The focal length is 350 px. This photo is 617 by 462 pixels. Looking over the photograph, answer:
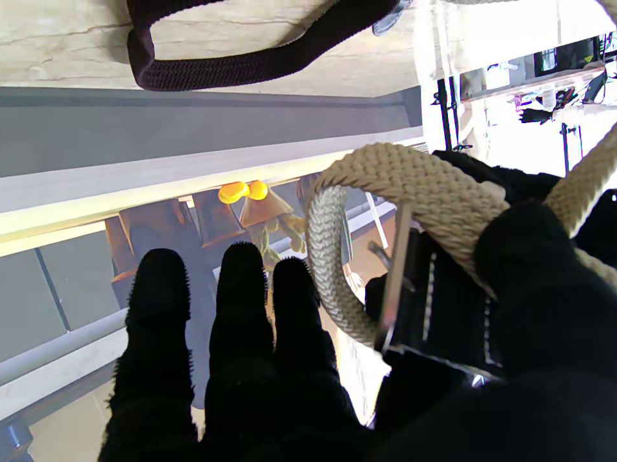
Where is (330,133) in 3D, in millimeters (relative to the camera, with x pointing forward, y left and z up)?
(739, -45, 206)

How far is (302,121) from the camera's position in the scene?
0.678 meters

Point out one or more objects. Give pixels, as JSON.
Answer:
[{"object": "metal buckle", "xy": [391, 282]}]

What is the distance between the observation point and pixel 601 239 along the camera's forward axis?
20.0cm

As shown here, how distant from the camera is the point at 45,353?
31.7 centimetres

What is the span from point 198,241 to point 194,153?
0.124m

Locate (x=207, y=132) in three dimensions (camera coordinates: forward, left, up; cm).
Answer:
(50.4, 14.5, 14.2)

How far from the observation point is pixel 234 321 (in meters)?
0.100

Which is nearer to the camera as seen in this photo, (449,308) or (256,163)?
(449,308)

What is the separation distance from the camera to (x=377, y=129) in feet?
2.972

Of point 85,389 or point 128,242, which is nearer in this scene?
point 85,389

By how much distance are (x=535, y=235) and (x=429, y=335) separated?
0.125ft

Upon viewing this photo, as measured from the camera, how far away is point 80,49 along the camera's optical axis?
0.933 ft

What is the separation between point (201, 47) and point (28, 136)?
191 mm

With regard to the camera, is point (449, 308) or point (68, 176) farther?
point (68, 176)

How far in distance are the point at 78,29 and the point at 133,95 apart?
184 mm

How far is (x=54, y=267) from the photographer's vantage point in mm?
333

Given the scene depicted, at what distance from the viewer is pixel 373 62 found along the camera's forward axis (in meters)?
0.539
